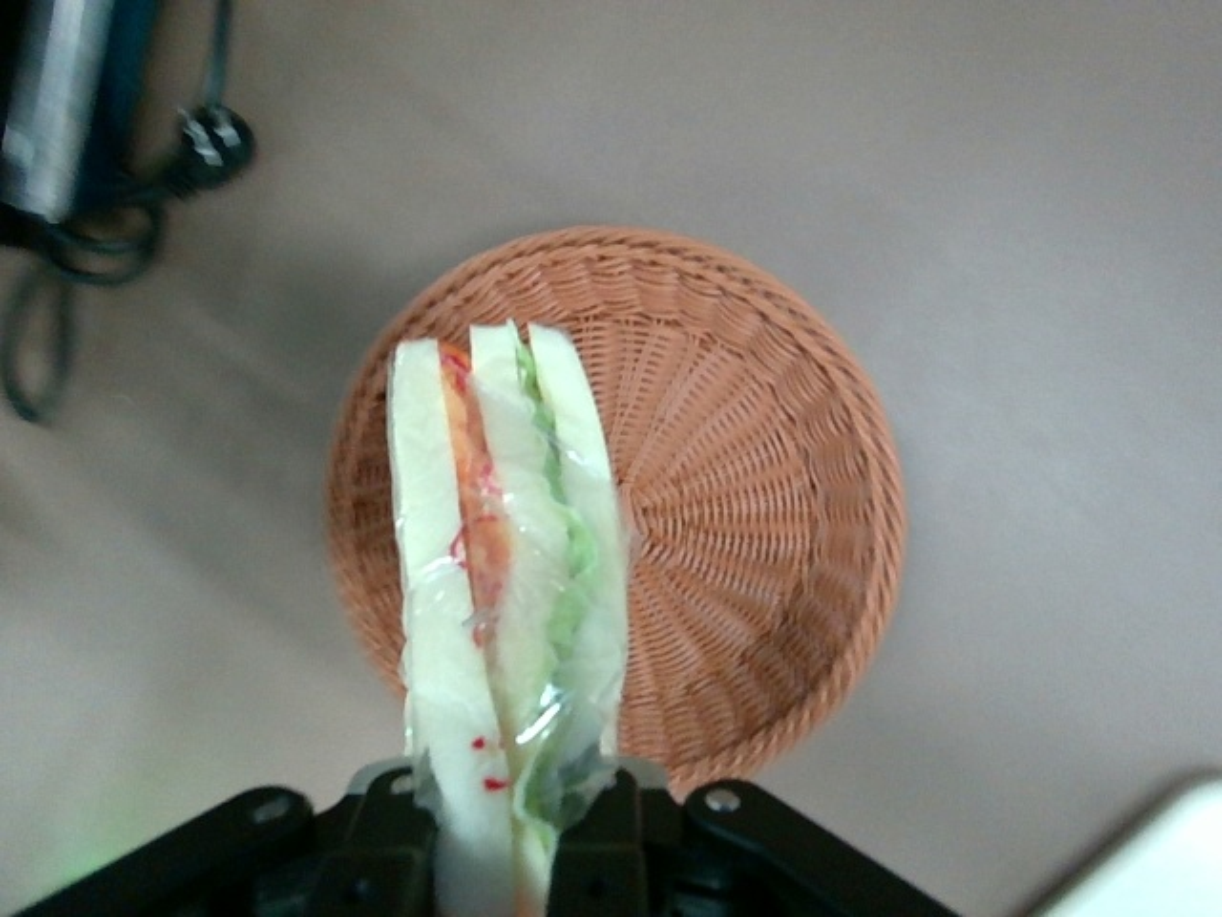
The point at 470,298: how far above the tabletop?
4.7 centimeters

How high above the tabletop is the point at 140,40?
1.5 centimeters

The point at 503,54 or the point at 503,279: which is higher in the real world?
the point at 503,279

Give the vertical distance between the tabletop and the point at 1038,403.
0.0 centimeters

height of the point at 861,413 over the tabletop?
5.2 centimeters

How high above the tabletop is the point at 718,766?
5.0 centimeters

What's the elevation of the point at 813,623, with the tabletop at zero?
3.0 centimeters

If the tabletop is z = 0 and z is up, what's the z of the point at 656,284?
3.5 centimeters

